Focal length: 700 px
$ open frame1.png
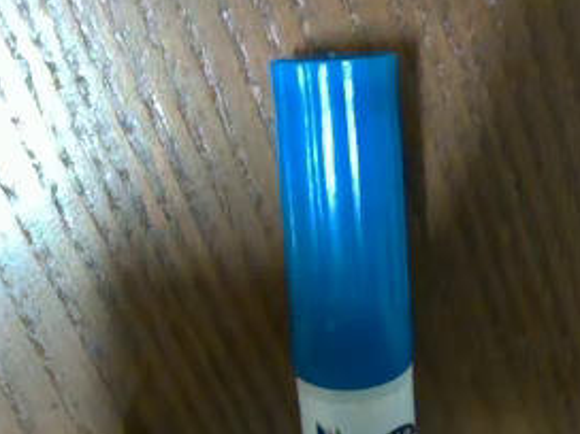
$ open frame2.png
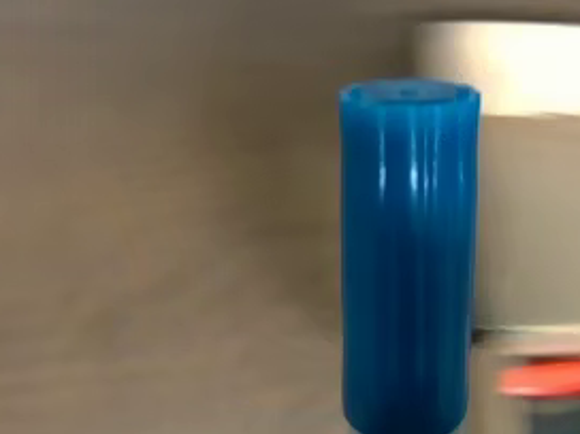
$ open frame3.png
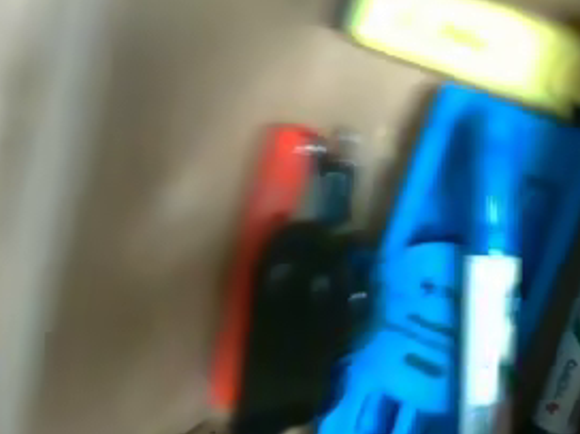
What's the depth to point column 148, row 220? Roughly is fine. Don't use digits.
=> twenty-one centimetres
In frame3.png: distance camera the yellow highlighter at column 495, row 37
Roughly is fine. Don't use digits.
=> twenty-one centimetres
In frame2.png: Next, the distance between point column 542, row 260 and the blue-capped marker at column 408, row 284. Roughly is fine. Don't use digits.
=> sixteen centimetres
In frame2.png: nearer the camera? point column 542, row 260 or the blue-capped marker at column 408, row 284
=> the blue-capped marker at column 408, row 284
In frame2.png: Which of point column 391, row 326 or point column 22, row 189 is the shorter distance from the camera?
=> point column 391, row 326
